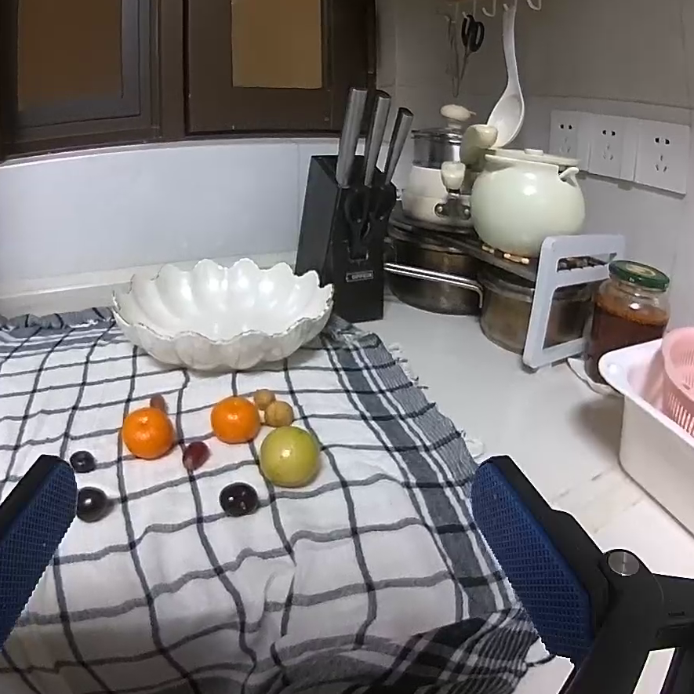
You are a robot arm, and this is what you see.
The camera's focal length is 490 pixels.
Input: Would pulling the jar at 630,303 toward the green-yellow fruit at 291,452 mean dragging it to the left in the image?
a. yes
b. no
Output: a
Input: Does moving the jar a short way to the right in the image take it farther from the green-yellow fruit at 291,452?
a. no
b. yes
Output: b
